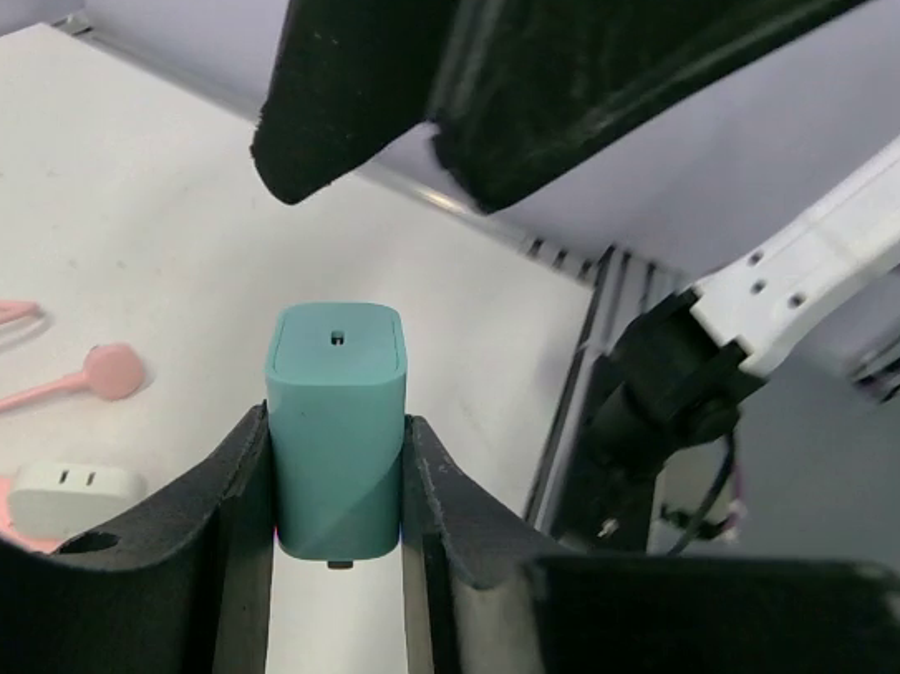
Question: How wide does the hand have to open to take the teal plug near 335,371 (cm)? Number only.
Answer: 2.5

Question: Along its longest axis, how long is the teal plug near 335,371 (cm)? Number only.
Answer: 5.4

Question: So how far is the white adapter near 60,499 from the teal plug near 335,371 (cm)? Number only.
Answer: 25.5

